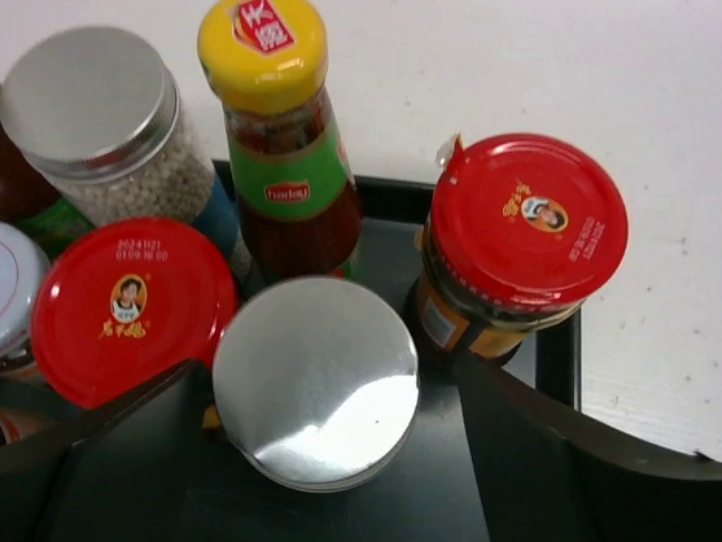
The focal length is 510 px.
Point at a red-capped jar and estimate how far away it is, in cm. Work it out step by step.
Pixel: (136, 298)
Edge pixels: (32, 340), (228, 271)
Span in the image = √((228 - 32)² + (340 - 271)²) = 208 px
True span ≈ 6.4 cm
Depth = focal length · true span / span in the image = 510 · 6.4 / 208 = 15.7 cm
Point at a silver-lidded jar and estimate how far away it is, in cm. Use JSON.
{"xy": [91, 109], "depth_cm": 17.0}
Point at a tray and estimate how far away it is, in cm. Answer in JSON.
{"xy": [399, 541], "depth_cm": 25.9}
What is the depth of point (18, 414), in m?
0.245
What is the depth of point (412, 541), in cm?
25.8
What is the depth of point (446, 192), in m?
0.170
